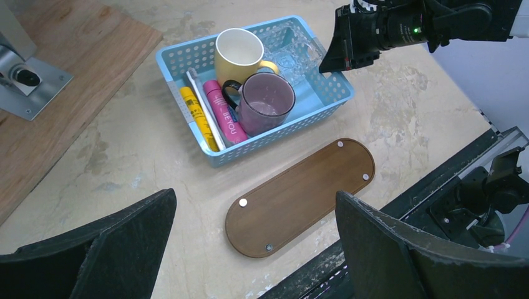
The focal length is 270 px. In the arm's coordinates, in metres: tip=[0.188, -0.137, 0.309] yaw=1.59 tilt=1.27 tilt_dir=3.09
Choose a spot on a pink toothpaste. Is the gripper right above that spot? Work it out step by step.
Pink toothpaste: at (232, 130)
Spot straight below the gripper: (221, 245)
Gap right in the image ≈ 0.004 m
Gap up in the image ≈ 0.187 m
Image right, in the arm's axes = (cos(yaw), sin(yaw)) = (cos(1.59), sin(1.59)) = (-0.019, 1.000)
Image up, in the arm's axes = (-sin(yaw), cos(yaw)) = (-1.000, -0.019)
Move = gap right × image right + gap up × image up = 0.004 × (-0.019, 1.000) + 0.187 × (-1.000, -0.019) = (-0.187, 0.000) m
Target = tip + move = (0.188, -0.137) + (-0.187, 0.000) = (0.001, -0.137) m
Length of the move = √((-0.187)² + 0.000²) = 0.187 m
Lined up (within 0.02 m)? 0.187 ≥ 0.02, so no
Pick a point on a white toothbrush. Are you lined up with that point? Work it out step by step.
White toothbrush: at (191, 73)
Spot straight below the gripper: (221, 245)
Gap right in the image ≈ -0.077 m
Gap up in the image ≈ 0.295 m
Image right, in the arm's axes = (cos(yaw), sin(yaw)) = (cos(1.59), sin(1.59)) = (-0.019, 1.000)
Image up, in the arm's axes = (-sin(yaw), cos(yaw)) = (-1.000, -0.019)
Move = gap right × image right + gap up × image up = -0.077 × (-0.019, 1.000) + 0.295 × (-1.000, -0.019) = (-0.294, -0.083) m
Target = tip + move = (0.188, -0.137) + (-0.294, -0.083) = (-0.106, -0.220) m
Length of the move = √((-0.294)² + (-0.083)²) = 0.305 m
Lined up (within 0.02 m)? 0.305 ≥ 0.02, so no
